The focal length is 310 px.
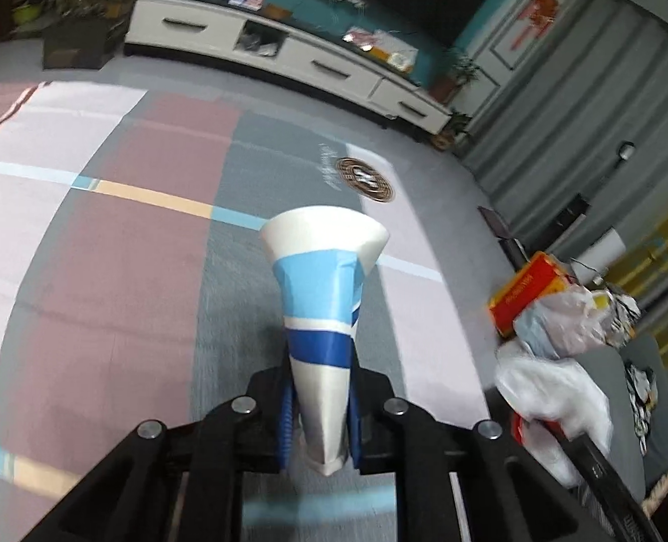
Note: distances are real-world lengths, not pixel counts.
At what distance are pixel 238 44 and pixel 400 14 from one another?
1.011 meters

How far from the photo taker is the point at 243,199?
249mm

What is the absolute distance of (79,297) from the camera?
135mm

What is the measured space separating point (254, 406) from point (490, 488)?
0.062 meters

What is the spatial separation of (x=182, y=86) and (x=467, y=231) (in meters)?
1.610

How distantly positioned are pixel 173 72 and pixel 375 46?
48.49 inches

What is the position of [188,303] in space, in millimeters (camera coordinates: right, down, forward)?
(-89, 20, 174)

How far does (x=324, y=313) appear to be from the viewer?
0.086 m

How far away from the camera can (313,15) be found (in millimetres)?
1348

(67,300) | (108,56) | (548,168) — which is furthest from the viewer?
(548,168)

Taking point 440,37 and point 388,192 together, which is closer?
point 388,192

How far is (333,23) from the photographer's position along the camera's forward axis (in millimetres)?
1416

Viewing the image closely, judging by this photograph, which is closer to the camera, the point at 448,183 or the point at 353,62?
the point at 353,62

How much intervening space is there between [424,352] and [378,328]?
51 millimetres

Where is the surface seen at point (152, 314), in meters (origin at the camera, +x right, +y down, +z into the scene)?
(-0.107, 0.026, 0.158)

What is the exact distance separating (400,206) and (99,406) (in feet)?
1.219

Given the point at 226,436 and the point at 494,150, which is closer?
the point at 226,436

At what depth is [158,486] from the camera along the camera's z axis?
4.9 cm

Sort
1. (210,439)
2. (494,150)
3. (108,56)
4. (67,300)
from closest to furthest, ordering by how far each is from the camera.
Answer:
(210,439)
(67,300)
(108,56)
(494,150)

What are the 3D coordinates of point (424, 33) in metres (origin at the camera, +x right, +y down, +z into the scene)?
(0.615, -1.538, 1.497)

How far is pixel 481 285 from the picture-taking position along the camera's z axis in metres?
1.297

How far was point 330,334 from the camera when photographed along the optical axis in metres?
0.084

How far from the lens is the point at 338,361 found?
83mm
